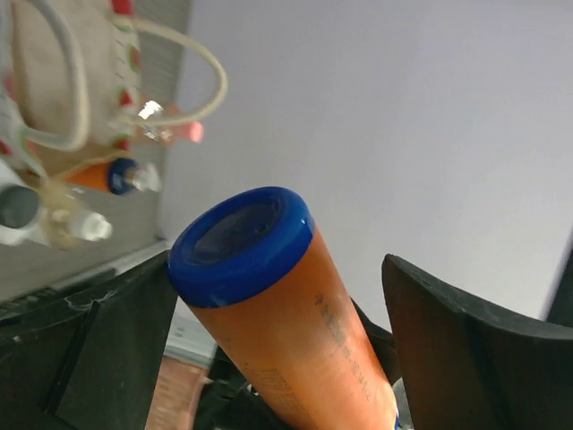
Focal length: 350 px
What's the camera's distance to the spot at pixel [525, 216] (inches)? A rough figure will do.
about 29 inches
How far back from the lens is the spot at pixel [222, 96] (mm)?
about 436 millimetres
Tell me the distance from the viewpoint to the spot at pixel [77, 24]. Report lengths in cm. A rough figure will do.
about 40 centimetres
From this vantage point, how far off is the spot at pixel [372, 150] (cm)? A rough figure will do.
about 79 centimetres
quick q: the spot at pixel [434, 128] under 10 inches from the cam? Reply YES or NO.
NO
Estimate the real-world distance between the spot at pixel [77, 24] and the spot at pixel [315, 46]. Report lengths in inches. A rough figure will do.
about 20 inches
